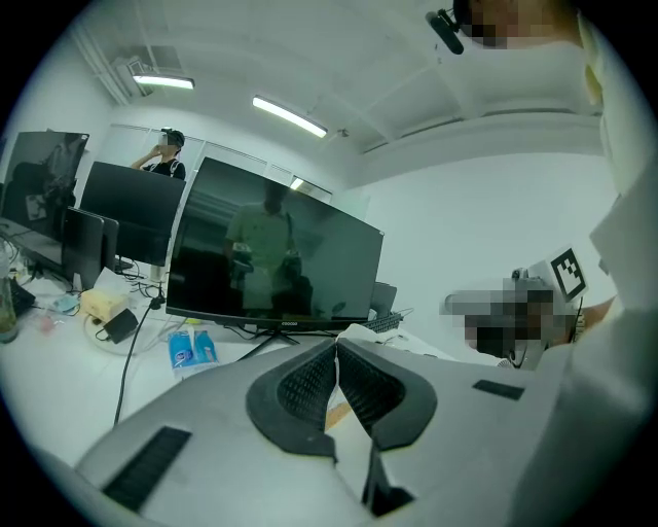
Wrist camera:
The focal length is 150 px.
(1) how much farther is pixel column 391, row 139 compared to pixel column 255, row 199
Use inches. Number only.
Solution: 78.7
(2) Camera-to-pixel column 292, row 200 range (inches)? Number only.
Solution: 15.2
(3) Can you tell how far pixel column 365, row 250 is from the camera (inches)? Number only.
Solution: 21.2
